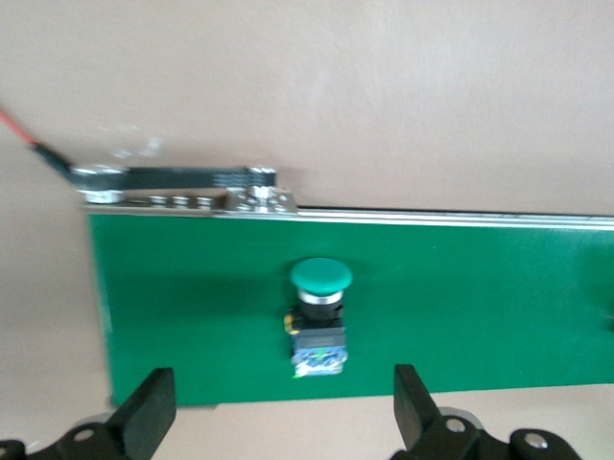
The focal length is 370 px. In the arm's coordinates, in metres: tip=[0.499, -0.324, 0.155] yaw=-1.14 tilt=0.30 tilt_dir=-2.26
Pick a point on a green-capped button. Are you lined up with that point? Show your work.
Green-capped button: at (318, 275)
Going straight down, the gripper lands at: (275, 276)
Gap right in the image ≈ 0.028 m
Gap up in the image ≈ 0.004 m
Image right, in the arm's axes = (cos(yaw), sin(yaw)) = (cos(-1.14), sin(-1.14)) = (0.418, -0.909)
Image up, in the arm's axes = (-sin(yaw), cos(yaw)) = (0.909, 0.418)
Move = gap right × image right + gap up × image up = 0.028 × (0.418, -0.909) + 0.004 × (0.909, 0.418) = (0.015, -0.024) m
New position = tip + move = (0.499, -0.324) + (0.015, -0.024) = (0.514, -0.348) m
Length of the move = √(0.015² + (-0.024)²) = 0.028 m
Lined up (within 0.02 m)? 0.028 ≥ 0.02, so no
